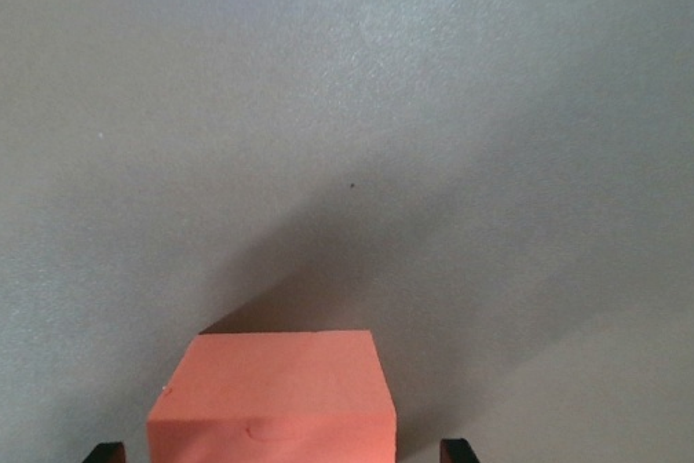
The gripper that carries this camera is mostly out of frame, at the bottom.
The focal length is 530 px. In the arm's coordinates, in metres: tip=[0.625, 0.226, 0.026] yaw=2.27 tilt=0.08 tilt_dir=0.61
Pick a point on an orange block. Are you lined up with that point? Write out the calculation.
Orange block: at (271, 426)
Where the gripper would land: (285, 447)
Error right in the picture ≈ 0.000 m
Error up in the picture ≈ 0.028 m
Picture right, in the arm's axes = (cos(yaw), sin(yaw)) = (cos(2.27), sin(2.27)) = (-0.644, 0.765)
Picture up, in the arm's axes = (-sin(yaw), cos(yaw)) = (-0.765, -0.644)
Move = error right · picture right + error up · picture up = 0.000 · (-0.644, 0.765) + 0.028 · (-0.765, -0.644) = (-0.021, -0.018) m
New position = tip + move = (0.625, 0.226) + (-0.021, -0.018) = (0.604, 0.208) m
Distance to move = √((-0.021)² + (-0.018)²) = 0.028 m
Lined up (within 0.02 m)? 0.028 ≥ 0.02, so no
